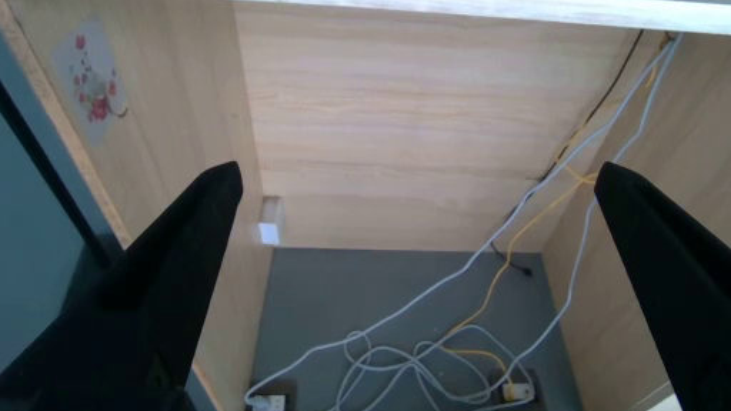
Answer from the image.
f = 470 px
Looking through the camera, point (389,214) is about 121.6 centimeters away.
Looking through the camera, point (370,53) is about 87.0 centimeters away.
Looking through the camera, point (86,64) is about 34.1 centimeters away.
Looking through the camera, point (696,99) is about 76.8 centimeters away.
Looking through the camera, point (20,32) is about 27.8 centimeters away.
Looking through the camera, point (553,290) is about 125.7 centimeters away.
